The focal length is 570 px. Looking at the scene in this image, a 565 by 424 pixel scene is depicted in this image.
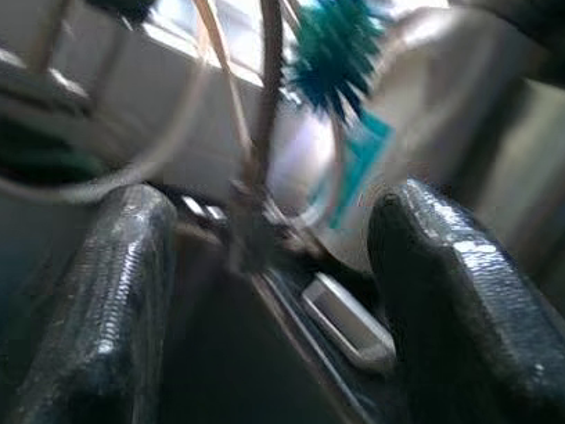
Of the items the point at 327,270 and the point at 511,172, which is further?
the point at 327,270

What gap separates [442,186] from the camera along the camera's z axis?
43.7 cm

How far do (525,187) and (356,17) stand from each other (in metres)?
0.167

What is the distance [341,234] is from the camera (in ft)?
1.549

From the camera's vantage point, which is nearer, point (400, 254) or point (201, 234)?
point (400, 254)

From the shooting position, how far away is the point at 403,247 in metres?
0.088

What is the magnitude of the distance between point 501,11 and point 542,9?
27 mm

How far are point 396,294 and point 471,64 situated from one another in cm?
37.3

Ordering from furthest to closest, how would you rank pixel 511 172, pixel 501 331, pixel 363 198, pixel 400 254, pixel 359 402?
pixel 363 198 > pixel 511 172 > pixel 359 402 > pixel 400 254 > pixel 501 331

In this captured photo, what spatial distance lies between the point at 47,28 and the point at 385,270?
36.2 centimetres

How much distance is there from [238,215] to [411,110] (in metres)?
0.201

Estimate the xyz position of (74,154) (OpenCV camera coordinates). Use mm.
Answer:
(-166, -46, 423)

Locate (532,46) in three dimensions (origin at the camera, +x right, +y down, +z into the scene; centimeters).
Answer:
(18.6, -12.4, 42.2)

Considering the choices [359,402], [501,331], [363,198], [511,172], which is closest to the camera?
[501,331]

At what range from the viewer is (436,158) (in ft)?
1.406

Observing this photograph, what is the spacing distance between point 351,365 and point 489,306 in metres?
0.331

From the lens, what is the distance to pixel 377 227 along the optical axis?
0.333 feet

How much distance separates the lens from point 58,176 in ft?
1.338

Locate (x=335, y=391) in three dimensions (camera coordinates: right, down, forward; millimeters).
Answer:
(32, 111, 354)

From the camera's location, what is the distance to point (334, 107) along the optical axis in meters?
0.337

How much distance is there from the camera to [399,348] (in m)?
0.090

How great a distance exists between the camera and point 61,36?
0.380 m
